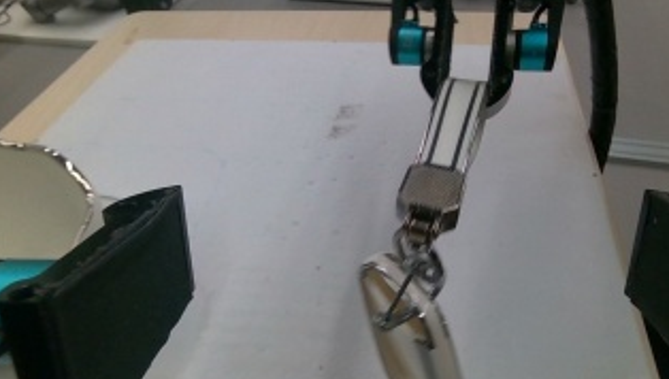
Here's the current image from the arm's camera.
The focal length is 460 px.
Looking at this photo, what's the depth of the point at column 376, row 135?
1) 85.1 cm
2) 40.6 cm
2
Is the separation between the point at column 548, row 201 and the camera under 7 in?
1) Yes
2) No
2
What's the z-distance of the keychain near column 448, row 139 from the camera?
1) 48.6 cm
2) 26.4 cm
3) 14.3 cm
3
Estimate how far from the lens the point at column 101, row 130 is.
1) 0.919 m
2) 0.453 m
2
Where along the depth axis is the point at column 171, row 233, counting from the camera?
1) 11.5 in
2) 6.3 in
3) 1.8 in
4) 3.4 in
4
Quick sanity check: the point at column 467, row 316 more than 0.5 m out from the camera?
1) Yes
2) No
2
